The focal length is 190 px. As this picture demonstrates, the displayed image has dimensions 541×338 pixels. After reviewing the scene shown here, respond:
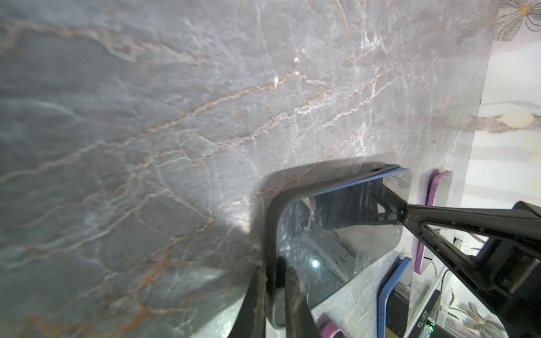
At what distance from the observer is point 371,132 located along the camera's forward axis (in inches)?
5.74

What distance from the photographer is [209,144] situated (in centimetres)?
7.3

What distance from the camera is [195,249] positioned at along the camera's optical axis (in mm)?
77

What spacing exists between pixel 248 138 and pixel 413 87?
18.2cm

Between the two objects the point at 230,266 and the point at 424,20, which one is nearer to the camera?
the point at 230,266

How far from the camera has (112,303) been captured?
63 millimetres

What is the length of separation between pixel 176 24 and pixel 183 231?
0.07 m

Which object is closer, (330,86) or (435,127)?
(330,86)

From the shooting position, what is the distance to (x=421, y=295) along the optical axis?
0.35 metres

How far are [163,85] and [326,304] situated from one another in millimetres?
171

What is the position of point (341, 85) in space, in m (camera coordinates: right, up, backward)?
(0.040, 0.046, -0.115)

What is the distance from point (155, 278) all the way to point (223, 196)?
0.119 feet

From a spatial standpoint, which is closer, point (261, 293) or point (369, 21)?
point (261, 293)

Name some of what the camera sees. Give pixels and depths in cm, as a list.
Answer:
- black phone case (271, 231): 9.2 cm

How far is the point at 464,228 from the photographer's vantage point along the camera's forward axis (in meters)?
0.14

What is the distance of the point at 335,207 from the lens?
0.372 ft

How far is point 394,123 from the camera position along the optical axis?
16.7 centimetres

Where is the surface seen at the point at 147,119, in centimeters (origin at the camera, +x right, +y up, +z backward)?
(-4.1, 1.4, -6.0)
